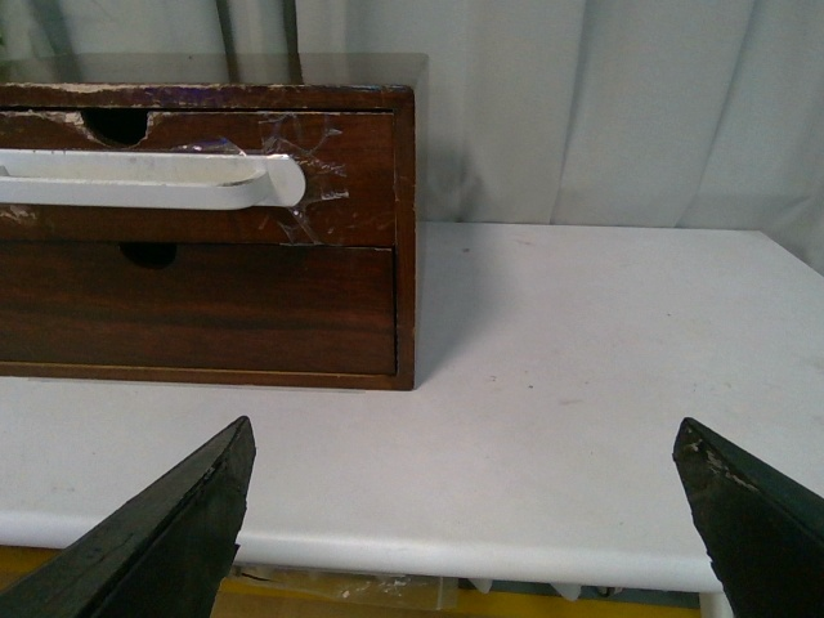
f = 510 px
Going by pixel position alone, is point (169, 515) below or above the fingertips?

In the shot, point (169, 515) is below the fingertips.

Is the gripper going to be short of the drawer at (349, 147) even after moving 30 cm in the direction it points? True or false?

false

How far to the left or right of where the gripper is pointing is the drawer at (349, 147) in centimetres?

About 4.5 cm left, I think.

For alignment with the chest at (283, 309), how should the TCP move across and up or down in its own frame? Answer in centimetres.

Go 9.8 cm left and 10.4 cm down.

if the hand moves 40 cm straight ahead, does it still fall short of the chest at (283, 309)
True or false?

false

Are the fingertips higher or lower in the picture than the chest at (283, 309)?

In the picture, the fingertips appear lower than the chest at (283, 309).

